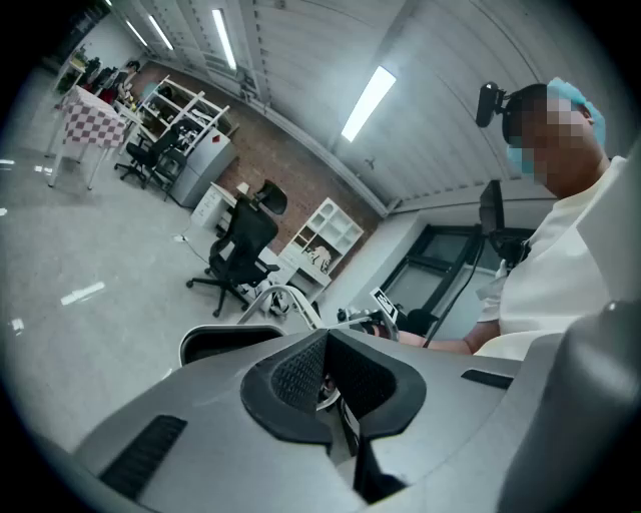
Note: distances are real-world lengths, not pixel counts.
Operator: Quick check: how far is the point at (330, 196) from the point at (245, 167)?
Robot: Around 1.92 m.
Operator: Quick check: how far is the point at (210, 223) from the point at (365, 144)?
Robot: Around 3.15 m.
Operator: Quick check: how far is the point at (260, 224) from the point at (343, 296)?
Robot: Around 1.93 m.
